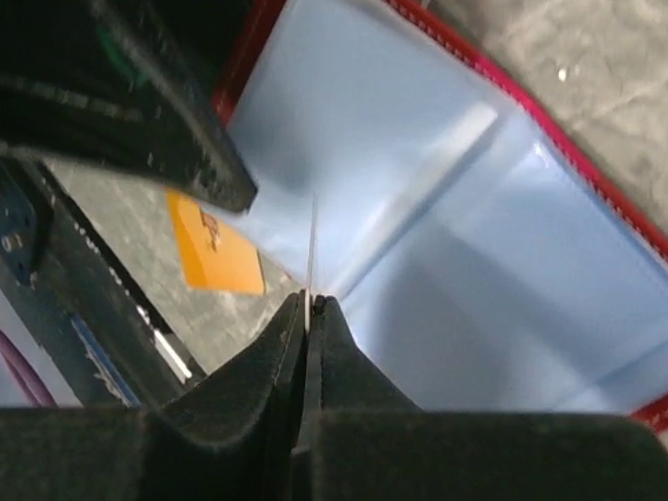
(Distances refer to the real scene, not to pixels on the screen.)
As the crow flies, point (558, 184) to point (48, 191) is 29.4 cm.
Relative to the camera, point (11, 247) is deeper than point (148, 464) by 34.1 cm.
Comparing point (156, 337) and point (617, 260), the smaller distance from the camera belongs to point (617, 260).
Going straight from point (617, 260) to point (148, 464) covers 13.7 cm.
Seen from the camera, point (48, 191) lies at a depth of 34.3 cm.
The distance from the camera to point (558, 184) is 14.9 cm.
